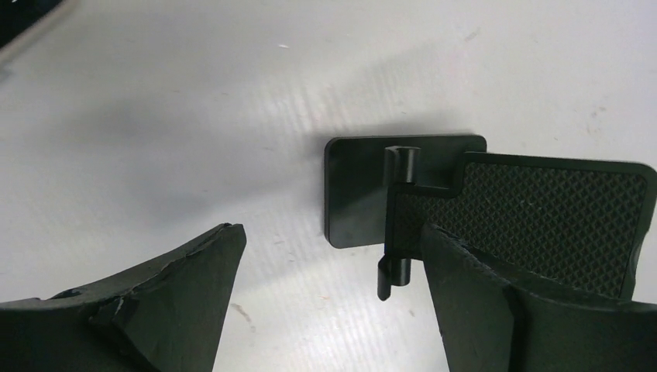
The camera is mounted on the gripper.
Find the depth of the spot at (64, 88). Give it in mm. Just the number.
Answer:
159
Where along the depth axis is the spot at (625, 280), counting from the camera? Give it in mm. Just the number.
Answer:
124
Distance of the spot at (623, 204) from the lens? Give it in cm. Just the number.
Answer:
12.4
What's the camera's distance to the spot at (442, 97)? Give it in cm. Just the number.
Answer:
22.2
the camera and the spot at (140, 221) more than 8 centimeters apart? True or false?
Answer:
True
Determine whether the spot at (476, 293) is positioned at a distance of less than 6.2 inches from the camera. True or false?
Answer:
True
